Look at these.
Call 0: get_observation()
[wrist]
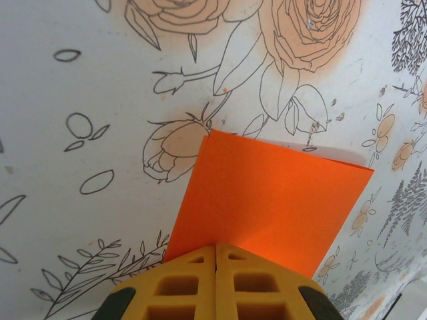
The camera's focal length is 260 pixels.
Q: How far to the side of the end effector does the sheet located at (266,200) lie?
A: Right by 0.018 metres
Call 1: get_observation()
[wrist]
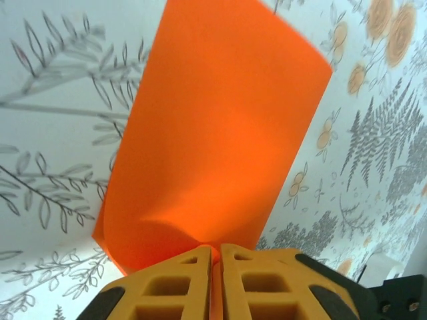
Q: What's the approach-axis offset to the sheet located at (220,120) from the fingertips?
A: 0.037 metres
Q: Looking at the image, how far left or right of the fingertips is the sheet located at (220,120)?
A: Right by 0.002 metres
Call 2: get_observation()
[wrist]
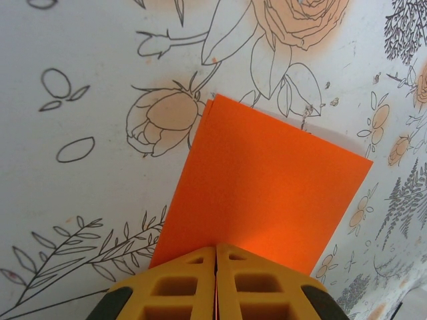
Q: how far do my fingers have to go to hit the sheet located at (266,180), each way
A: Right by 0.017 metres / up by 0.026 metres / forward by 0.009 metres
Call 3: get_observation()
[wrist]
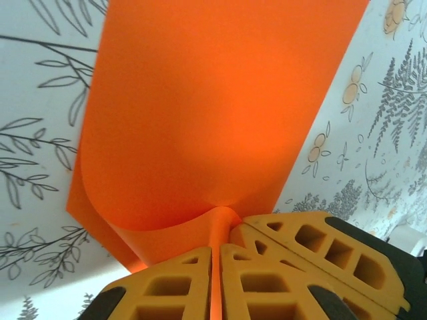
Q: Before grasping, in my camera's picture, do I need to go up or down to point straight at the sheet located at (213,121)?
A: Up
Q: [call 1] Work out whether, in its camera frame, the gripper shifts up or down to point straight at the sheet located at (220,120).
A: Up
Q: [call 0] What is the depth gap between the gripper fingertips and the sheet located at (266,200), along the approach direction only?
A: 0.010 metres
